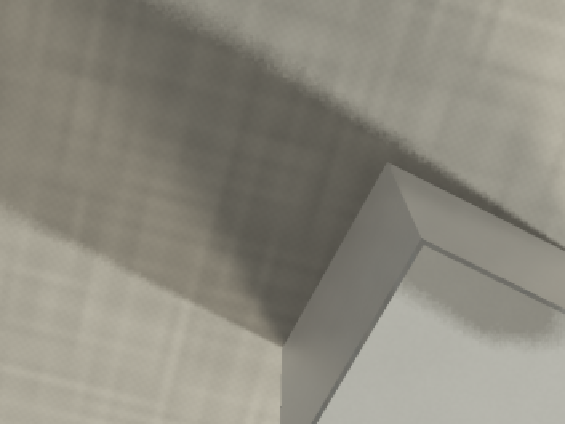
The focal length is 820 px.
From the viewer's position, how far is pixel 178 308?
18.5 cm

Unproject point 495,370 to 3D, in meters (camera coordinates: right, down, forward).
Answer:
(0.035, 0.026, 0.134)

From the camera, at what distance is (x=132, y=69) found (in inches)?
6.63

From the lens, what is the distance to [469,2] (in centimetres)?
16.4

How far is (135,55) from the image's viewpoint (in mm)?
167

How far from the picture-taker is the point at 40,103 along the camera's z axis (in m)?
0.171

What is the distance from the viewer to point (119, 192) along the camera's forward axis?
0.579ft

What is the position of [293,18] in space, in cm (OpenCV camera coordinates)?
(0.2, -3.9, 16.5)

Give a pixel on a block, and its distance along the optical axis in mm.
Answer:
[460, 364], 133 mm

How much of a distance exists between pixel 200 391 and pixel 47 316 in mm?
39

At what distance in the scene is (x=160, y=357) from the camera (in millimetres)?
188

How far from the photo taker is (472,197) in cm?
17.6
